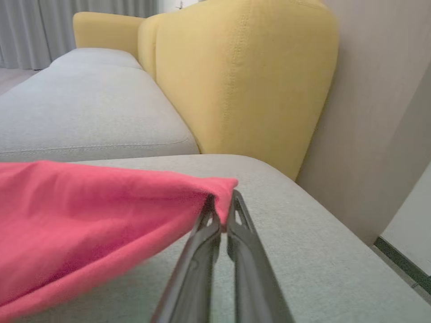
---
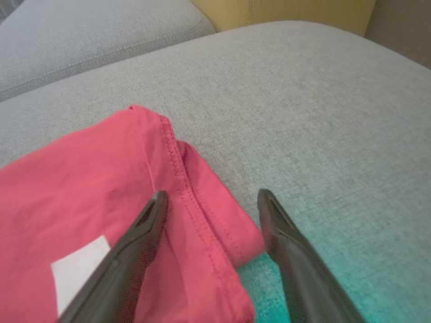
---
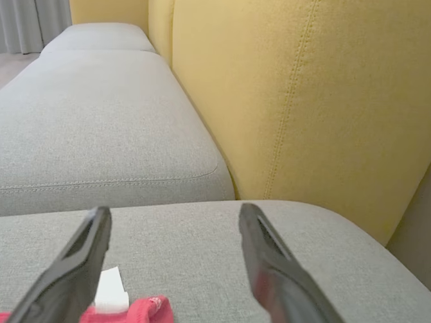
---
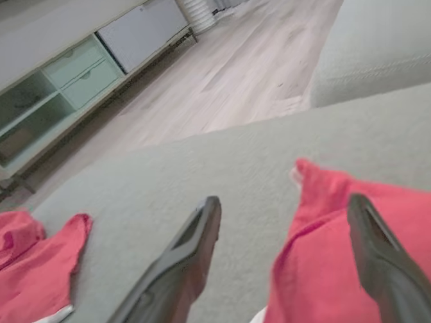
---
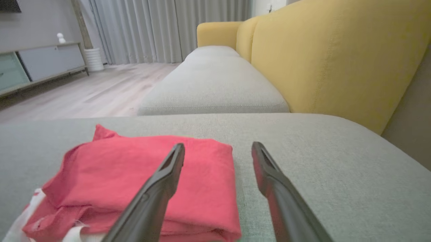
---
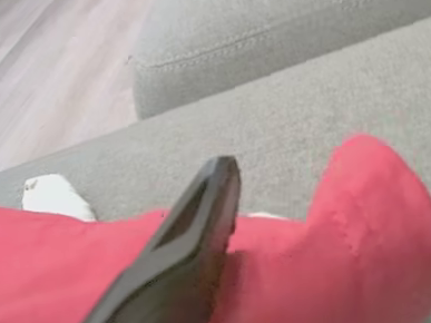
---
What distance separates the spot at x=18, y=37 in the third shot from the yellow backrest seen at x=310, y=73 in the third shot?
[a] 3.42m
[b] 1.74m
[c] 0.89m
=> [a] 3.42m
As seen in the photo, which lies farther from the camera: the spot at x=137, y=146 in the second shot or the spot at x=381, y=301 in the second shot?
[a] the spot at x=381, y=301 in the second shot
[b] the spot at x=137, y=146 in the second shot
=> [b] the spot at x=137, y=146 in the second shot
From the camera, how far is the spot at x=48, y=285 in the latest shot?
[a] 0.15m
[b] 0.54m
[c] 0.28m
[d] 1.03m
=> [a] 0.15m
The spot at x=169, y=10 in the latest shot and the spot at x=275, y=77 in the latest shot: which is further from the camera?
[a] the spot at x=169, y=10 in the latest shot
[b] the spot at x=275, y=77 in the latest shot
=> [a] the spot at x=169, y=10 in the latest shot
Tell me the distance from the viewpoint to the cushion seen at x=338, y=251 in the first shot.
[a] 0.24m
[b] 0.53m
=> [a] 0.24m
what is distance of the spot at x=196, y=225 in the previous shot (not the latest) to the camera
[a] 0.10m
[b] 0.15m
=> [b] 0.15m
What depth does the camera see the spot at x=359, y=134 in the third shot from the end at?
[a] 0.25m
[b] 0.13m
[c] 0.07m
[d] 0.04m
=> [a] 0.25m
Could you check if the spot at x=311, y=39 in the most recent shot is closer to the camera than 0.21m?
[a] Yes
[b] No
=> [b] No
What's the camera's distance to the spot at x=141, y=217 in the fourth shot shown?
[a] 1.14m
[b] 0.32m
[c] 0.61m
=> [b] 0.32m
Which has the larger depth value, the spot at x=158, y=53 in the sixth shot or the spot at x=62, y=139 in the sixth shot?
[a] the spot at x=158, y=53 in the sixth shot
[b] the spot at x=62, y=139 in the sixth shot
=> [b] the spot at x=62, y=139 in the sixth shot
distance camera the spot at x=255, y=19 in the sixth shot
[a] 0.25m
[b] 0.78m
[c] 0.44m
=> [c] 0.44m
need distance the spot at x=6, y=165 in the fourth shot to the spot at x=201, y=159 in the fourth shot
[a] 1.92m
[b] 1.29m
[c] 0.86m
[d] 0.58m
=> [a] 1.92m
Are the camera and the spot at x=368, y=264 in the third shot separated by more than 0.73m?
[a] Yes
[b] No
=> [b] No
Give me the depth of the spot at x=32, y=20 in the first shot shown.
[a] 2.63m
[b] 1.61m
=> [a] 2.63m
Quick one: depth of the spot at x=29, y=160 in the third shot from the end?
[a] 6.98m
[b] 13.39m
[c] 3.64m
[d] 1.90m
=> [d] 1.90m
